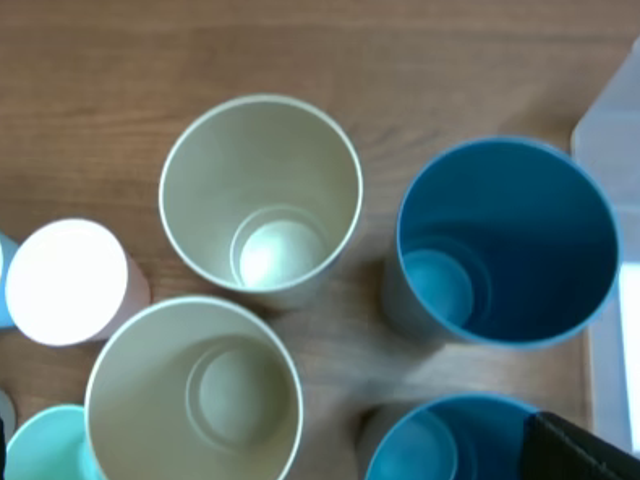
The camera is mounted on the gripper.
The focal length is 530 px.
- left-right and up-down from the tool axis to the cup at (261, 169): Left by 3 mm; down by 27 mm.
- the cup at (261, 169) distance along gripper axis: 231 mm.
